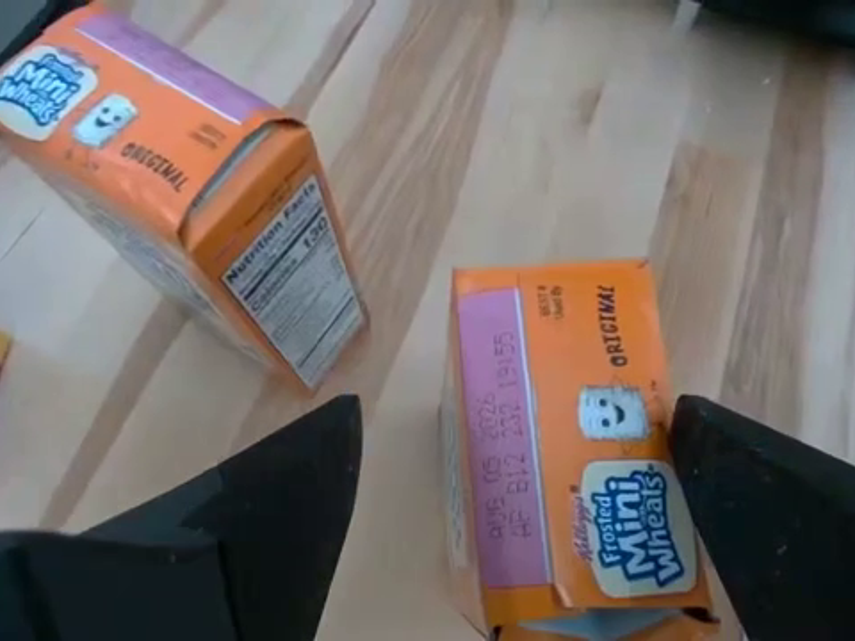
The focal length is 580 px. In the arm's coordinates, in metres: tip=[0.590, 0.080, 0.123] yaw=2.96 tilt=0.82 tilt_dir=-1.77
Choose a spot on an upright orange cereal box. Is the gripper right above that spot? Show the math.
Upright orange cereal box: at (576, 453)
Going straight down, the gripper lands at: (519, 420)
Gap right in the image ≈ 0.010 m
Gap up in the image ≈ -0.006 m
Image right, in the arm's axes = (cos(yaw), sin(yaw)) = (cos(2.96), sin(2.96)) = (-0.984, 0.181)
Image up, in the arm's axes = (-sin(yaw), cos(yaw)) = (-0.181, -0.984)
Move = gap right × image right + gap up × image up = 0.010 × (-0.984, 0.181) + (-0.006) × (-0.181, -0.984) = (-0.009, 0.008) m
Goal = tip + move = (0.590, 0.080) + (-0.009, 0.008) = (0.581, 0.088) m
Length of the move = √((-0.009)² + 0.008²) = 0.012 m
Lined up (within 0.02 m)? 0.012 < 0.02, so yes
